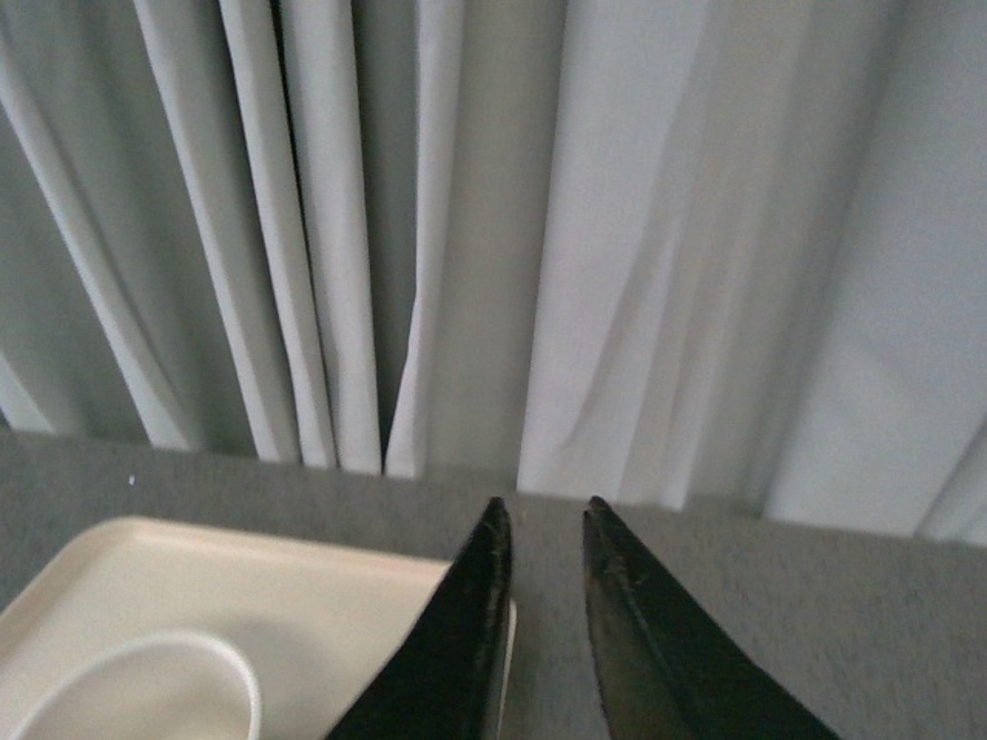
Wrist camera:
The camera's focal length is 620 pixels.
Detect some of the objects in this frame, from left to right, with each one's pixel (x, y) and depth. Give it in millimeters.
- white cup: [179, 685], 281 mm
- beige plastic tray: [315, 622], 379 mm
- white curtain: [673, 253], 327 mm

